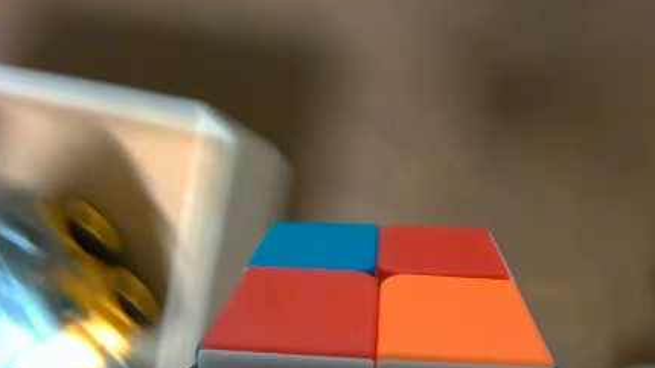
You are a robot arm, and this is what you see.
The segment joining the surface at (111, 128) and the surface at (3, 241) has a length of 0.095 meters.
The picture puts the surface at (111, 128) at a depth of 0.303 meters.
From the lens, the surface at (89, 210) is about 0.288 meters away.
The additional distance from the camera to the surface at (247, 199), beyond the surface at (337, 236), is 0.188 meters.
